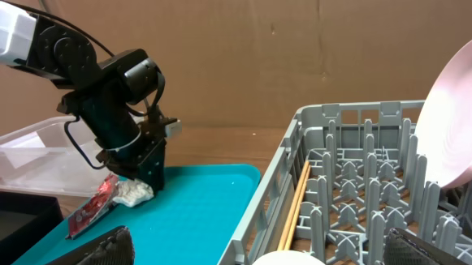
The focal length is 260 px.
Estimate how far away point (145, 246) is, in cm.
35.8
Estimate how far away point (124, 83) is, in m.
0.372
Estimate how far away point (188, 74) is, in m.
0.693
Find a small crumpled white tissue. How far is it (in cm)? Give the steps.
Pixel: (130, 192)
Opposite edges: (114, 193), (153, 193)
Size in the image = 153 - 114 = 39 px
Physical size ≈ 6.7 cm
Distance from the camera = focal length × physical size / size in the image = 260 × 6.7 / 39 = 44.7 cm
